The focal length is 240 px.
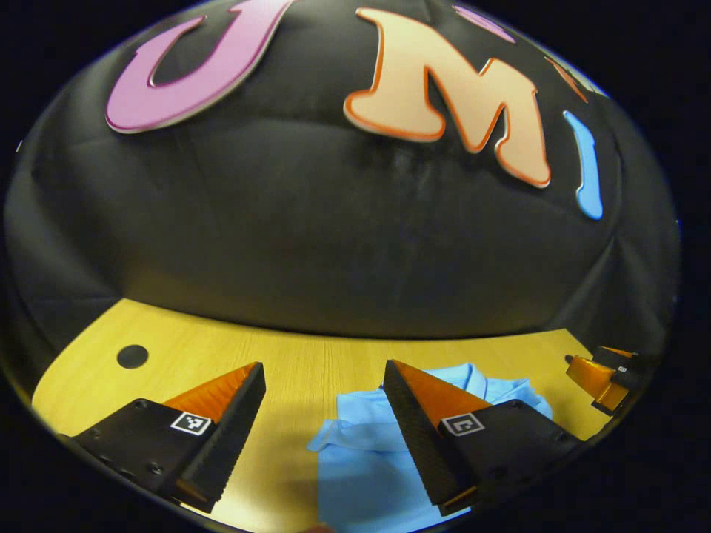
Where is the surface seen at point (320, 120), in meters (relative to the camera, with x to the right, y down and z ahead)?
(-0.030, -0.163, 0.189)

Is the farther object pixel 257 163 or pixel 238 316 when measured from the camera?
pixel 238 316

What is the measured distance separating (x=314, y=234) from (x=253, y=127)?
0.15 metres

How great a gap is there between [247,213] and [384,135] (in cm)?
16.9

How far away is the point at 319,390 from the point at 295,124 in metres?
0.33

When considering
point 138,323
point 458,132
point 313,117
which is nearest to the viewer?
point 313,117

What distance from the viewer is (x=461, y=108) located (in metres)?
0.19

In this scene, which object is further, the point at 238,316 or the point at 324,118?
the point at 238,316

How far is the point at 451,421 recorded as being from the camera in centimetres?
6.5

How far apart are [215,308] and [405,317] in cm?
27.4

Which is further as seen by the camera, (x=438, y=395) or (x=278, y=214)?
(x=278, y=214)

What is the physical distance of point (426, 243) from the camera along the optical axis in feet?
0.92

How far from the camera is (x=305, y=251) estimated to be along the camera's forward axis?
0.26 metres

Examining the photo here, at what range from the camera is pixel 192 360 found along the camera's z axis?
0.23m

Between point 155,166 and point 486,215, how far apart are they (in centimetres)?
41.0

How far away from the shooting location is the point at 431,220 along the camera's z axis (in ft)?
0.87

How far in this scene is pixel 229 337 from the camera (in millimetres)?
294

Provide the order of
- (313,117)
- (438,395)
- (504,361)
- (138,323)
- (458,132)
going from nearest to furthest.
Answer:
(438,395) < (313,117) < (458,132) < (138,323) < (504,361)

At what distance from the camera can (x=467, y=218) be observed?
27.0 cm

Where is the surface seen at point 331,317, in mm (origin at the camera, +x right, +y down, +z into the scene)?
(-32, 81, 318)

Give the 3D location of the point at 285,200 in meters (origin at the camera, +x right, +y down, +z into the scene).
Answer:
(-0.070, -0.077, 0.226)

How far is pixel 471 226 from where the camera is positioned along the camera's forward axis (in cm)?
27.6

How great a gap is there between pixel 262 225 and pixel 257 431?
0.25m
